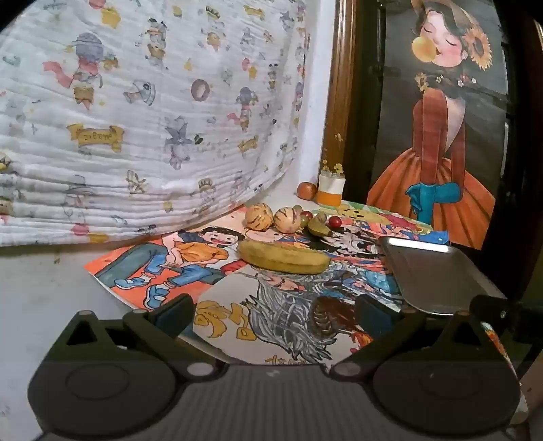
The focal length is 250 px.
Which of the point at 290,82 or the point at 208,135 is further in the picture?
the point at 290,82

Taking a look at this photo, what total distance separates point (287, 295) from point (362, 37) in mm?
1123

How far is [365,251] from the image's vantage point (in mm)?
445

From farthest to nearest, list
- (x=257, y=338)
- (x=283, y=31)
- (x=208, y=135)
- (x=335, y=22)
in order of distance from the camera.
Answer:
(x=335, y=22), (x=283, y=31), (x=208, y=135), (x=257, y=338)

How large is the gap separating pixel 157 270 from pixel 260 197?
1.336 ft

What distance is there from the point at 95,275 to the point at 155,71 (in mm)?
254

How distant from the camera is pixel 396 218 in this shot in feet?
2.384

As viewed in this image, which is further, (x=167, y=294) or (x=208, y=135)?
(x=208, y=135)

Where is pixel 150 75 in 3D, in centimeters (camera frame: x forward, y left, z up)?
(23.3, 14.9, 19.4)

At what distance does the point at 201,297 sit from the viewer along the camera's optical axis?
241 millimetres

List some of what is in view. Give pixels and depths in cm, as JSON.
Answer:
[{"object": "yellow banana", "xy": [283, 260], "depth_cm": 32.2}, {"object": "patterned cloth", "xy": [136, 118], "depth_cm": 24.2}]

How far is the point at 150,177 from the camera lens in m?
0.290

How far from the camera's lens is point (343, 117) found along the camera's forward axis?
0.760 m

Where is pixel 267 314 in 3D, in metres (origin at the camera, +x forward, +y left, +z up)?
(0.231, 0.006, -0.075)

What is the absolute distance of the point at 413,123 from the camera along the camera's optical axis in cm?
83.7

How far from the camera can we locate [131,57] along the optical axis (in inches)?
7.89

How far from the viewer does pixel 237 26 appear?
323 mm

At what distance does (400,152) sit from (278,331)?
3.140ft
